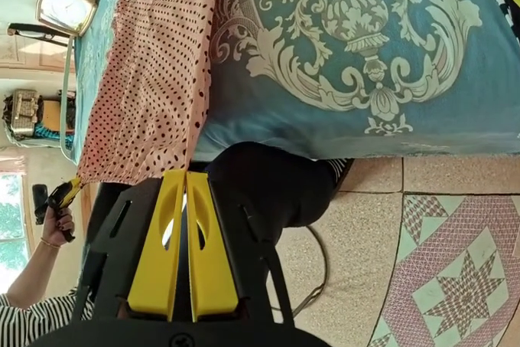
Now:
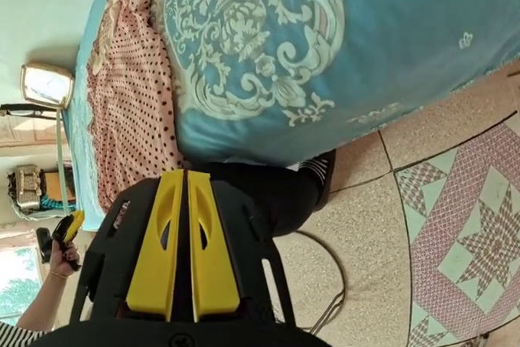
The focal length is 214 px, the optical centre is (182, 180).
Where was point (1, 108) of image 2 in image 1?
[11, 27]
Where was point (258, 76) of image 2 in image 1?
[363, 76]
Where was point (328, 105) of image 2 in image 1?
[407, 128]
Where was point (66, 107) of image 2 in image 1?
[80, 35]
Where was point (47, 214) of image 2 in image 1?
[39, 143]
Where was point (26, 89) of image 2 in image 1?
[41, 10]
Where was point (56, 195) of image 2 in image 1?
[52, 125]
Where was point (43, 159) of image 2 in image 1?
[45, 86]
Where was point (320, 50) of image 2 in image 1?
[430, 83]
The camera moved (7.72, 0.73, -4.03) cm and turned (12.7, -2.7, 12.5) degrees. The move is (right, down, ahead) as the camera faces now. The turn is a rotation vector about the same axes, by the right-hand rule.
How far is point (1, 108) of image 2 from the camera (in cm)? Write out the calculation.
Match in image 1: (11, 27)
Lens distortion: too large to triangulate
Estimated depth ≈ 138.3 cm
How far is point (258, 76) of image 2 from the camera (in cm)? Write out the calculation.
Match in image 1: (363, 76)
Lens distortion: too large to triangulate
Estimated depth ≈ 19.9 cm
